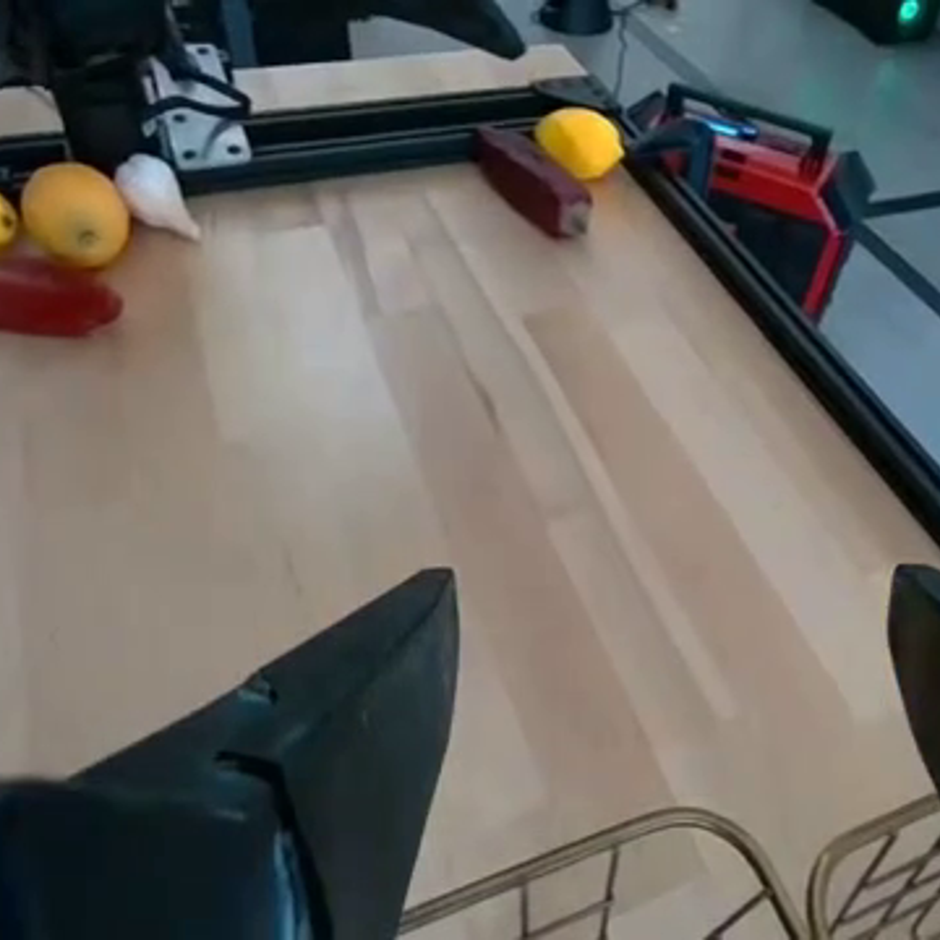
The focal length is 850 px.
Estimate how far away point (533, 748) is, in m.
0.356
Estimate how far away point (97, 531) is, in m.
0.406
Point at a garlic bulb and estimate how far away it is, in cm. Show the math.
Location: (150, 186)
Edge pixels: (133, 155), (171, 230)
Span in pixels = sqrt((171 - 133)^2 + (230 - 155)^2) = 84 px
True span ≈ 5.5 cm
Depth = focal length * true span / span in pixels = 850 * 5.5 / 84 = 55.7 cm
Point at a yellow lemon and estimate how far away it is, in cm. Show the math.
Location: (578, 139)
Edge pixels: (554, 112), (609, 168)
Span in pixels = sqrt((609 - 554)^2 + (168 - 112)^2) = 78 px
True span ≈ 5.9 cm
Depth = focal length * true span / span in pixels = 850 * 5.9 / 78 = 64.3 cm
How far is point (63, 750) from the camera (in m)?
0.335
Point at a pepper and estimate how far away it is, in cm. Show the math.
Location: (27, 296)
Edge pixels: (8, 329), (11, 256)
Span in pixels = sqrt((11 - 8)^2 + (329 - 256)^2) = 73 px
True span ≈ 4.3 cm
Depth = focal length * true span / span in pixels = 850 * 4.3 / 73 = 50.1 cm
